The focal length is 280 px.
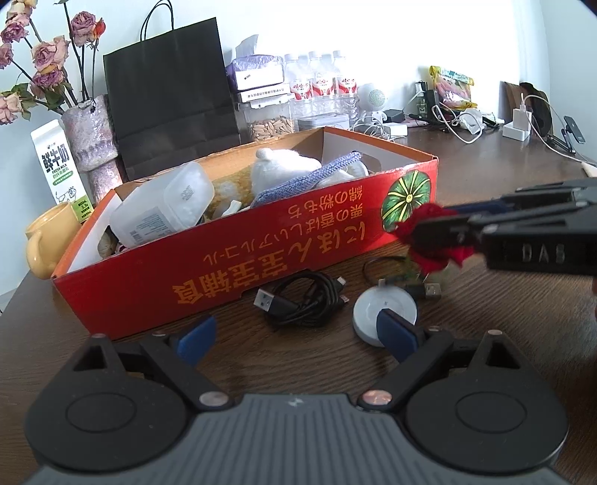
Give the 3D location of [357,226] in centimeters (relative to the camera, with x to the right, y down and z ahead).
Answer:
(4.7, -1.8, 21.4)

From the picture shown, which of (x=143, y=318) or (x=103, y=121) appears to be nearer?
(x=143, y=318)

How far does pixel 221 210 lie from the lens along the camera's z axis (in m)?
0.26

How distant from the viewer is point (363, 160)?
0.32 meters

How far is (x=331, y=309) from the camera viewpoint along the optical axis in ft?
0.58

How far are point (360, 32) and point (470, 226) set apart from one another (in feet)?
2.39

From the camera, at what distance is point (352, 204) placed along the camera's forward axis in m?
0.20

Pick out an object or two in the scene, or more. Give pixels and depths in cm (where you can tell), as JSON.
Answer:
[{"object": "yellow mug", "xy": [48, 239]}, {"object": "round white disc", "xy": [371, 309]}, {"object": "white plush toy", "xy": [280, 172], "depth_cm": 22.8}, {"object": "dark wooden table", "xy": [484, 179], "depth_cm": 34.2}, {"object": "long red cardboard box", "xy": [261, 257], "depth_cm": 19.5}, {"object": "coiled black USB cable", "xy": [305, 299]}]

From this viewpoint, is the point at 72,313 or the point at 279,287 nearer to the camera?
the point at 279,287

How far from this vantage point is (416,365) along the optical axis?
2.85 inches

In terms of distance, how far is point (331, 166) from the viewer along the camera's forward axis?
0.20 metres

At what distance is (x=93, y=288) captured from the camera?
6.05 inches

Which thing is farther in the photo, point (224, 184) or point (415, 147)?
point (415, 147)

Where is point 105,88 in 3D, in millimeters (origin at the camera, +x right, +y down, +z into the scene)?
(-435, -364, 442)

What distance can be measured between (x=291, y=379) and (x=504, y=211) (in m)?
0.17

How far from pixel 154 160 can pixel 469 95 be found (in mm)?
969

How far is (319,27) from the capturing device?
0.54 meters

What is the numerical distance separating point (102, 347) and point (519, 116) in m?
0.91
